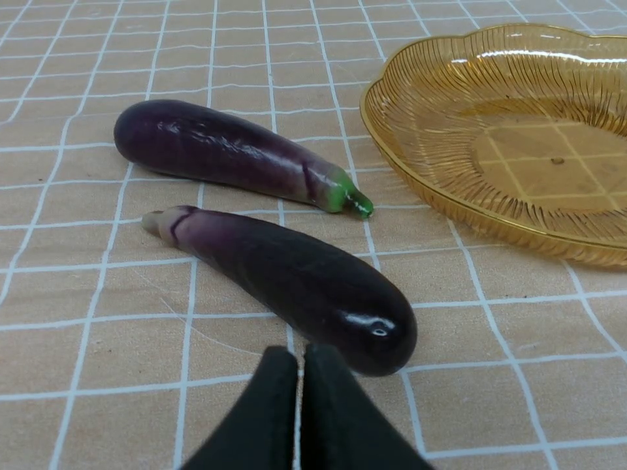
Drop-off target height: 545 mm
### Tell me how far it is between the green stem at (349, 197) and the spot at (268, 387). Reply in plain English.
A string stretched from the green stem at (349, 197) to the spot at (268, 387) would measure 24.4 cm.

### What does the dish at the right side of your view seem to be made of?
Clear glass or plastic

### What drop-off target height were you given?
545 mm

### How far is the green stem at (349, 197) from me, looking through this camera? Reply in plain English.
Along the camera's viewing axis, the green stem at (349, 197) is 33.3 cm out.

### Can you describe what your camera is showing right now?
Two dark purple eggplants lie on a tan cloth with a pale grid pattern, next to a ribbed, see-through amber dish, with the dark tips of a gripper at the bottom.

